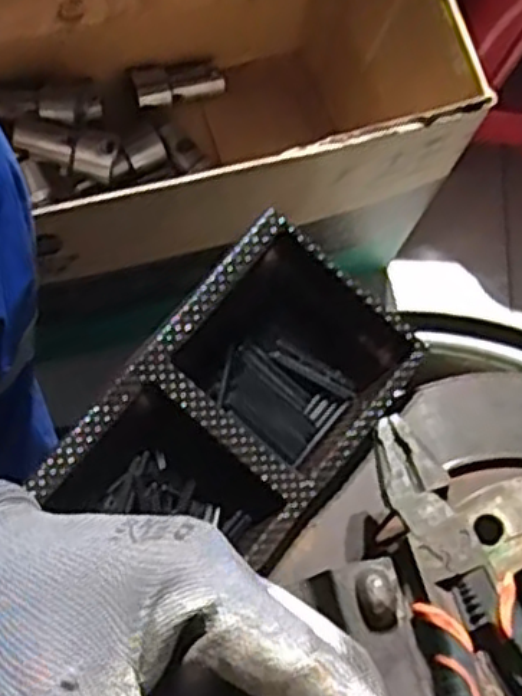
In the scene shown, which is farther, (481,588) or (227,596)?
(481,588)

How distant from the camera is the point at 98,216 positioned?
0.602 m

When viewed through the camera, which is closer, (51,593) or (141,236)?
(51,593)

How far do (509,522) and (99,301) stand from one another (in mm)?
432

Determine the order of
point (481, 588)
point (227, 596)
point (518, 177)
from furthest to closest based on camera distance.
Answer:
point (518, 177) → point (481, 588) → point (227, 596)

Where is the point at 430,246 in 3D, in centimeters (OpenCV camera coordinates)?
(15.9, -9.3, 88.9)

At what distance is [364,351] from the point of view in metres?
0.513

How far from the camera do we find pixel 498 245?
0.895 metres

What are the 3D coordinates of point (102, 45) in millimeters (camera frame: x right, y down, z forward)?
(-140, -261, 798)

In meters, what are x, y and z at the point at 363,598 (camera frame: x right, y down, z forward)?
(0.043, 0.109, 0.381)

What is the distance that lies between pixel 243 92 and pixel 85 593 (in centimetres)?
73.9

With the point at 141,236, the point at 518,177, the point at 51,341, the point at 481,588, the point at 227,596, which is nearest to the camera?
the point at 227,596

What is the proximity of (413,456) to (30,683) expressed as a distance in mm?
259

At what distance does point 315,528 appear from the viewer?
465 millimetres

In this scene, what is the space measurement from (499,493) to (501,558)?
0.102 feet

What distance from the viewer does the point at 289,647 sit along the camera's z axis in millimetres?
204

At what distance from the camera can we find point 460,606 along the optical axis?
0.412 meters

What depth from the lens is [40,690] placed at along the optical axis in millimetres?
205

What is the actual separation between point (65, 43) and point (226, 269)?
410 millimetres

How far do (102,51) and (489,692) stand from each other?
0.630 metres

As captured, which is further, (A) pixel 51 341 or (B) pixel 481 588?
(A) pixel 51 341

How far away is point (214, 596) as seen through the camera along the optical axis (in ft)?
0.698

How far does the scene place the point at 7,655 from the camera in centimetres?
21.1
